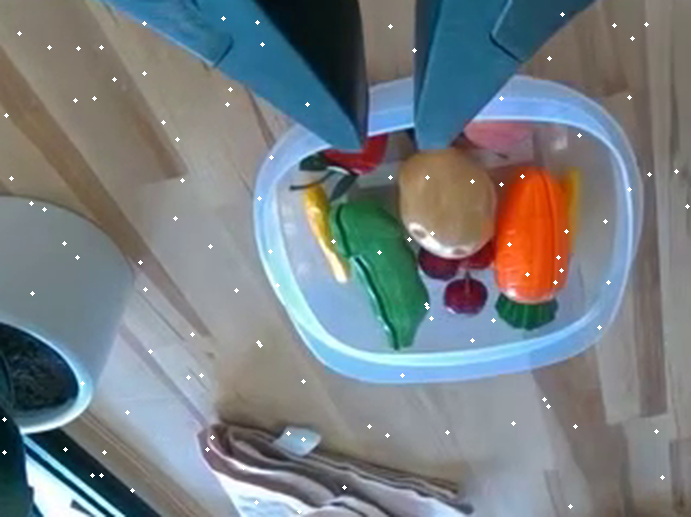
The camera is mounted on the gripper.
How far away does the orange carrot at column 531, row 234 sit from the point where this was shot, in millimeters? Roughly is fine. About 342 millimeters
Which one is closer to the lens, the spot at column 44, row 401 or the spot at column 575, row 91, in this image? The spot at column 575, row 91
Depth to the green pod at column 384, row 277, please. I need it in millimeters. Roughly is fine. About 357 millimeters
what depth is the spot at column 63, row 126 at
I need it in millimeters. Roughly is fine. About 357 millimeters
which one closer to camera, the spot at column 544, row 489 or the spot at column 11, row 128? The spot at column 11, row 128
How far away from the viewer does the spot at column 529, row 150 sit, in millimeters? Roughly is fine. About 336 millimeters
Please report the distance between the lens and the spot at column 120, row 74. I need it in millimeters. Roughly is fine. About 335 millimeters
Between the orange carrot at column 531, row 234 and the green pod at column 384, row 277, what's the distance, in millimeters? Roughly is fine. About 77 millimeters
